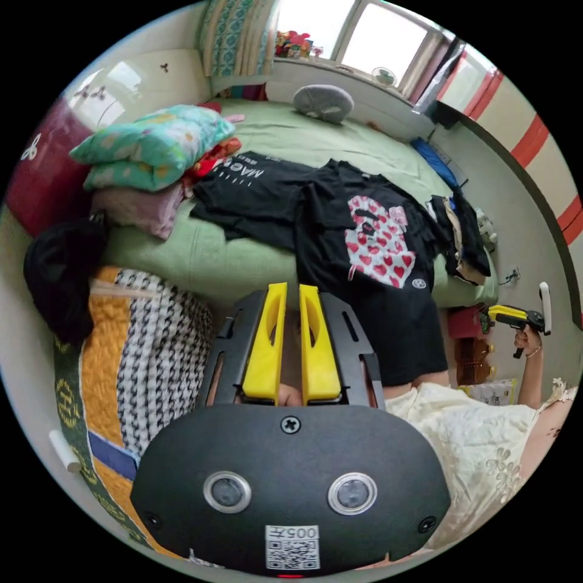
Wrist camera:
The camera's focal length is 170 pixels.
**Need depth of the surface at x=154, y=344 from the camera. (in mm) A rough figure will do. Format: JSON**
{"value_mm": 317}

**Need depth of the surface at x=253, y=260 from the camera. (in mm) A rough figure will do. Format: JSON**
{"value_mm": 403}

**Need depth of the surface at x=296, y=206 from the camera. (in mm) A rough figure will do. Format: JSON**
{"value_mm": 446}

